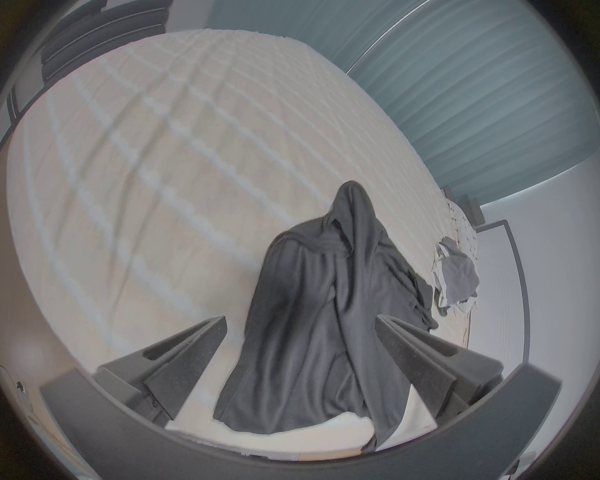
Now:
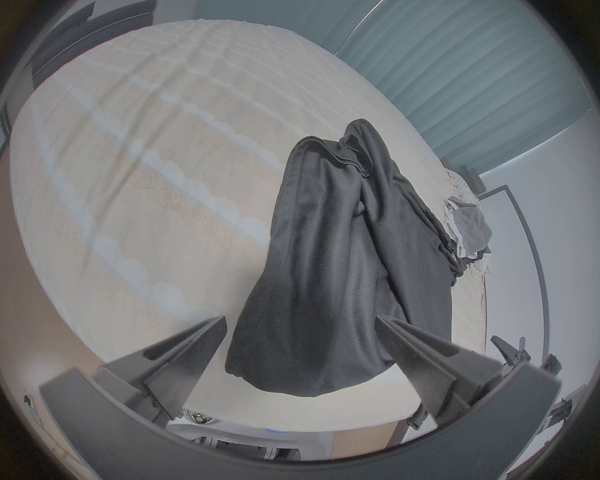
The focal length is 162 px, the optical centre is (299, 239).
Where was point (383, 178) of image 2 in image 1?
[359, 261]
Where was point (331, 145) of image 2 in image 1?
[313, 230]
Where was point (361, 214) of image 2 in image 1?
[331, 301]
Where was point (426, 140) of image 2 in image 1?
[430, 167]
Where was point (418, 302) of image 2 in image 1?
[376, 365]
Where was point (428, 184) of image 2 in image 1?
[421, 230]
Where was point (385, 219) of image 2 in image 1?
[351, 308]
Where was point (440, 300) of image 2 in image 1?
hidden
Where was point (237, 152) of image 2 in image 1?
[216, 255]
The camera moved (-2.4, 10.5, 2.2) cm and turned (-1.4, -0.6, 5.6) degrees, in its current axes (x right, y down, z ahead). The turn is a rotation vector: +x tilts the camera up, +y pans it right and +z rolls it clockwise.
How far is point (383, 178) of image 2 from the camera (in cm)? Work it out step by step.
Match in image 1: (359, 261)
Lens distortion: too large to triangulate
Depth by eye ~ 20.3 cm
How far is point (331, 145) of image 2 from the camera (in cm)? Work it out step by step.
Match in image 1: (313, 230)
Lens distortion: too large to triangulate
Depth by eye ~ 20.0 cm
